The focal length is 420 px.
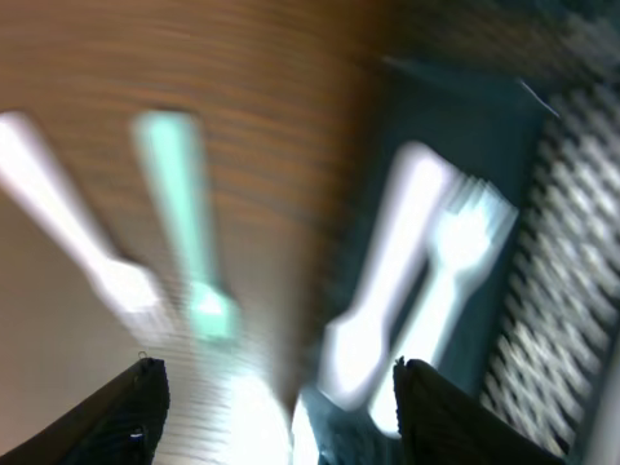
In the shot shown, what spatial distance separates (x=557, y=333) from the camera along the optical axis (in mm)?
230

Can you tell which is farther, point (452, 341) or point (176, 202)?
point (452, 341)

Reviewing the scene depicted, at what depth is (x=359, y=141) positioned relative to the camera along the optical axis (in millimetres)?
251

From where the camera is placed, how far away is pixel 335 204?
0.255m

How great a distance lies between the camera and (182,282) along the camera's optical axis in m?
0.250

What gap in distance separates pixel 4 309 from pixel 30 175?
0.084 metres

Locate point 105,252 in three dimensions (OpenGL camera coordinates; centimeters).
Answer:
(-12.2, -1.2, -24.1)

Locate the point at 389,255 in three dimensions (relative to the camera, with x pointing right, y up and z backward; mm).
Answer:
(48, -14, -263)

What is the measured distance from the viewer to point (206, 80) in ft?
0.766

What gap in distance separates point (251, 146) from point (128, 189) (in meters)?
0.076

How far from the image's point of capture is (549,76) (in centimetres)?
25.1

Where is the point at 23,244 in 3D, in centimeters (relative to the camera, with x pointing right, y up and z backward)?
(-16.9, -0.7, -23.4)

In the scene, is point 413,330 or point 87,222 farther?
point 413,330

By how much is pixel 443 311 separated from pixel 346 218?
87mm

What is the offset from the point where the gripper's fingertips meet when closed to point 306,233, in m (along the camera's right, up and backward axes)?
(0.007, 0.033, -0.161)

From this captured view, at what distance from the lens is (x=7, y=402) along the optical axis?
0.812 feet

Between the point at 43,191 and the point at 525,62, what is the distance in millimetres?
289

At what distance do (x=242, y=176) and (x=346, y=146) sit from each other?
64 millimetres

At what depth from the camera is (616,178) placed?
0.214 metres

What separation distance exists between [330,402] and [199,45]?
0.232 m

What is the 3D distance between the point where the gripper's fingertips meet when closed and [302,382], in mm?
187

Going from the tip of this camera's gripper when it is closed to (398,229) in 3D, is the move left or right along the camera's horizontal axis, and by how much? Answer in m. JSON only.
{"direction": "right", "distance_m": 0.062}

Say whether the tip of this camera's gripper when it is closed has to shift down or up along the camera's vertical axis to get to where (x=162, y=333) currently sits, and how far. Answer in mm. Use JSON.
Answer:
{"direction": "down", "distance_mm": 29}

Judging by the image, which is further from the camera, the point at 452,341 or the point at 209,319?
the point at 452,341

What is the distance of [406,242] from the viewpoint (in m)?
0.263
